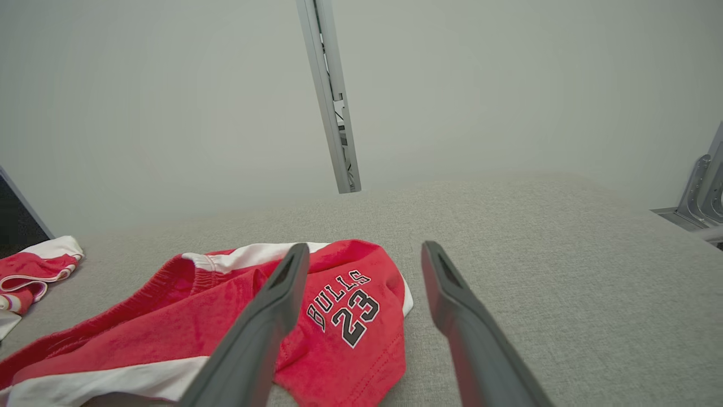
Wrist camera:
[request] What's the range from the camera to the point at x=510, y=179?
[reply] It's 437 mm away.
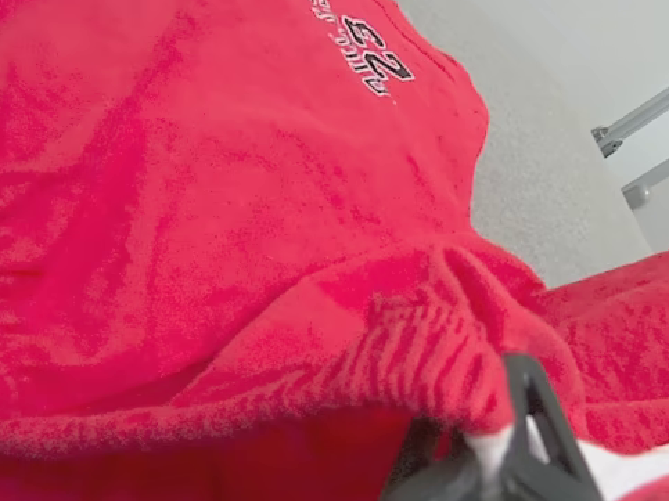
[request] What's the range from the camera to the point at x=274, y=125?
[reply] It's 224 mm away.
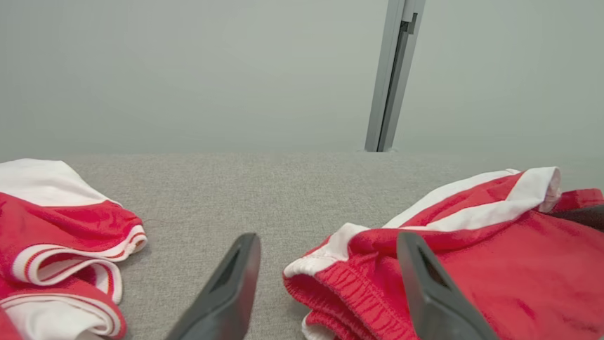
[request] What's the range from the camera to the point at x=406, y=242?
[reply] It's 93 mm away.
